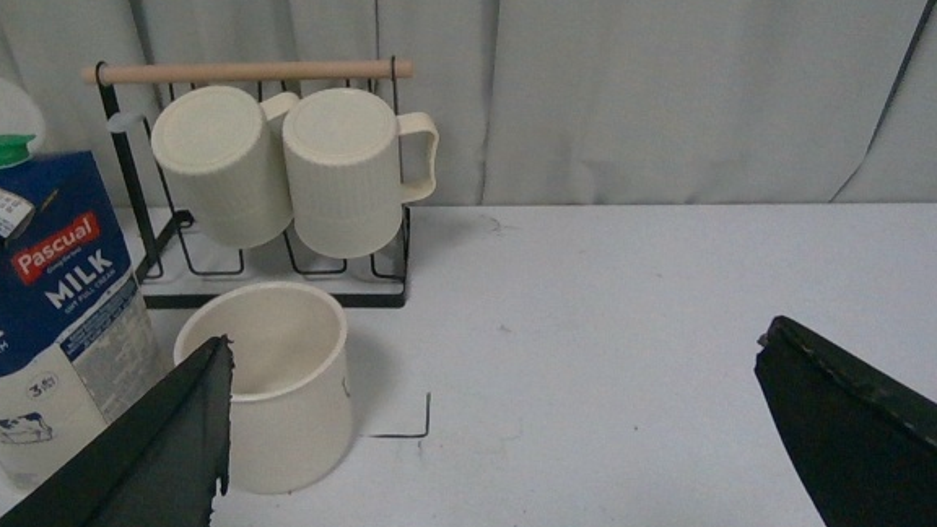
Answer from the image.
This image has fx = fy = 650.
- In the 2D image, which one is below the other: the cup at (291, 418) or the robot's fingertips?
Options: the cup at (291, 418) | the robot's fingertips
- the cup at (291, 418)
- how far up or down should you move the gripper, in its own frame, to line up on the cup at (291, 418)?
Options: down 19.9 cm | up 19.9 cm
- down 19.9 cm
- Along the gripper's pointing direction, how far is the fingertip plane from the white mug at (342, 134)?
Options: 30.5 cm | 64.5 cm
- 30.5 cm
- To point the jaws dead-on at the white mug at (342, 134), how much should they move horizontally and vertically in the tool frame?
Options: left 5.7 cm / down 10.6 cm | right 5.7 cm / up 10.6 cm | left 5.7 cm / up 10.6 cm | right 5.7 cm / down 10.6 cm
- left 5.7 cm / down 10.6 cm
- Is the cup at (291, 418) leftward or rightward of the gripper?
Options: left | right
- left
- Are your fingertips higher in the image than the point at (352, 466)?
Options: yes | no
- yes
